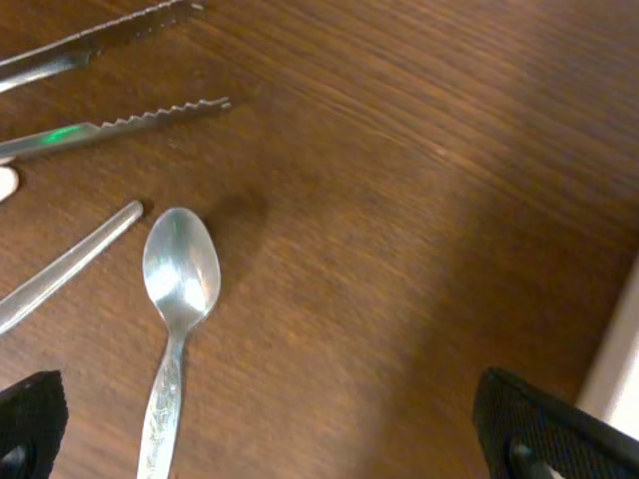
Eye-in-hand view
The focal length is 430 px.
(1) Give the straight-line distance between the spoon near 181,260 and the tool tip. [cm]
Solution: 5.8
